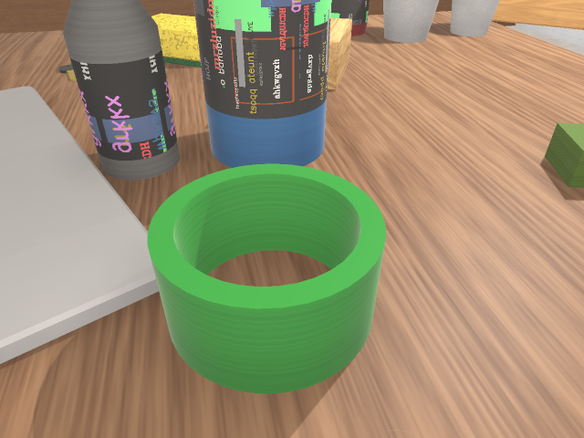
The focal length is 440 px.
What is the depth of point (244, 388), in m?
0.168
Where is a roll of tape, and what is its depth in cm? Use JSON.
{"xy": [267, 319], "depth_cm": 14.4}
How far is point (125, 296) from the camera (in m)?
0.199
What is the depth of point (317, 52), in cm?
27.3
